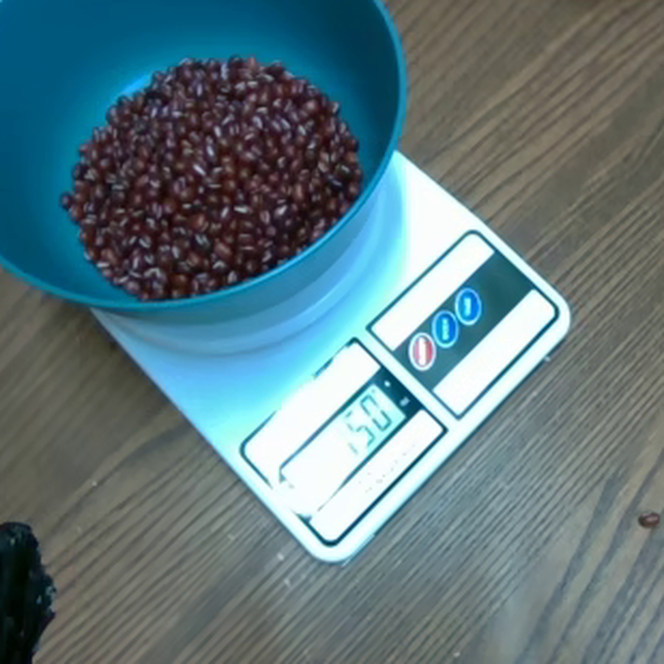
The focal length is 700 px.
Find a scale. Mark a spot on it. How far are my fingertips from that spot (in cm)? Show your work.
Where the fingertips would meet: pixel (381, 565), depth ~ 9.5 cm
Scale: pixel (338, 387), depth ~ 29.3 cm
Forward = object depth - fingertip depth = 29.3 - 9.5 = 19.8 cm
Right of the fingertips ~ -2.0 cm
Down from the fingertips ~ -0.5 cm
Total distance = sqrt(forward**2 + right**2 + down**2) = sqrt(19.8**2 + (-2.0)**2 + (-0.5)**2) = 19.9 cm
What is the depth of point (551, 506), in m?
0.292
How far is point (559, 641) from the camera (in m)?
0.274
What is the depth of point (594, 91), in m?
0.366
